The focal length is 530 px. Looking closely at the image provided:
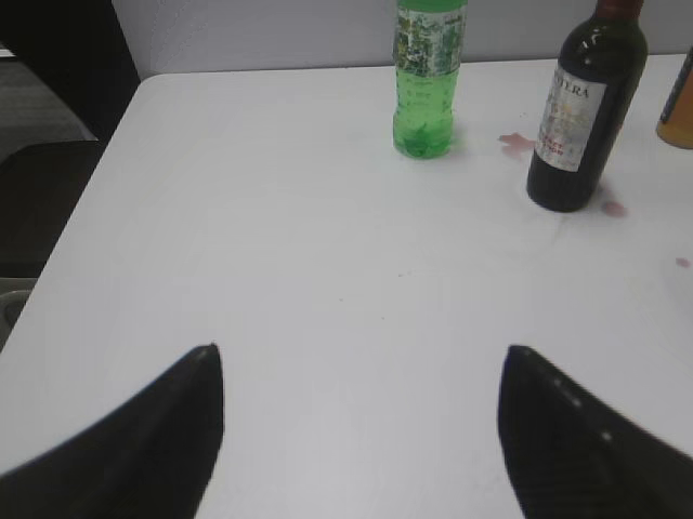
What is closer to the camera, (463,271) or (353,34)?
(463,271)

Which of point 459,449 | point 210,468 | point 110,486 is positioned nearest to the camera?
point 110,486

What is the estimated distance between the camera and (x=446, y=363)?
40.9 cm

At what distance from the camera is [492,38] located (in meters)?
0.70

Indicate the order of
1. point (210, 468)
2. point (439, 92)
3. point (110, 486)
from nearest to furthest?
point (110, 486), point (210, 468), point (439, 92)

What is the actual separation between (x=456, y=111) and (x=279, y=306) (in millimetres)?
341

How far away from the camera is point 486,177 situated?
21.90 inches

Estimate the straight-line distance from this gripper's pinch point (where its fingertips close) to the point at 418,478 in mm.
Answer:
265

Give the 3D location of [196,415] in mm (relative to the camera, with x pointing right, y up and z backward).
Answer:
(-29, -33, -102)

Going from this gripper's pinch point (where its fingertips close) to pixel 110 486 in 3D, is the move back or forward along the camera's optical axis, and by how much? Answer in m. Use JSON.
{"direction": "back", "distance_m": 0.051}

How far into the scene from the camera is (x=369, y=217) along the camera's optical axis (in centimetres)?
52.3

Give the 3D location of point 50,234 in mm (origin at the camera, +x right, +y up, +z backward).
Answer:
(-492, 17, -881)

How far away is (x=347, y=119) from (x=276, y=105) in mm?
96

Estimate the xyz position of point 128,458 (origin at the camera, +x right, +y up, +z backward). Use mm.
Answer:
(-31, -30, -76)

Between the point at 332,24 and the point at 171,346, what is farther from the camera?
the point at 332,24

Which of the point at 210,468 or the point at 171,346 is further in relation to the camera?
the point at 171,346

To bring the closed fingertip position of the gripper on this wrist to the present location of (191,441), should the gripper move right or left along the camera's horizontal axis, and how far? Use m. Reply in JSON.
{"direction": "left", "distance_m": 0.032}

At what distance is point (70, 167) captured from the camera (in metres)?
0.99

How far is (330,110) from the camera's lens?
657mm

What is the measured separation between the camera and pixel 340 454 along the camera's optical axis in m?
0.36

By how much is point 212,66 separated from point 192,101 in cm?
7.6

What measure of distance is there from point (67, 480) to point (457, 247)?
444 mm

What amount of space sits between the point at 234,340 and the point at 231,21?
0.45m

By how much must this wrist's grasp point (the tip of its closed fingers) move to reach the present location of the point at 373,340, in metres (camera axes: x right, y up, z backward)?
(0.016, -0.045, -0.306)

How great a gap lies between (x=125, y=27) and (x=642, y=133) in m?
0.64

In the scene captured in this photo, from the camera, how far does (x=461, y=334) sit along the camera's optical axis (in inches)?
16.76

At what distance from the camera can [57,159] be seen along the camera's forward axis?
101.6 centimetres
